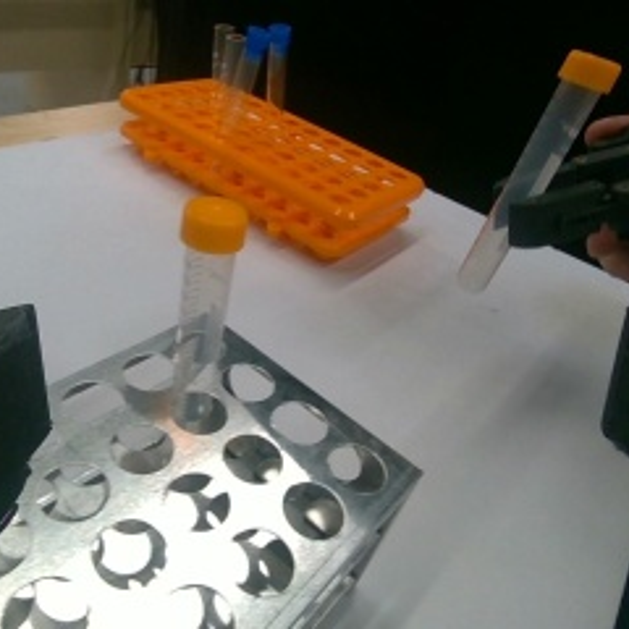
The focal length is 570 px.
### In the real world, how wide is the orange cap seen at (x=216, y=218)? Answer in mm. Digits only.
20

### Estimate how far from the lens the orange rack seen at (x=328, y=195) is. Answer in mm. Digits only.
400

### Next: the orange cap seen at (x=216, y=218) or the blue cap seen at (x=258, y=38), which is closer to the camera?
orange cap

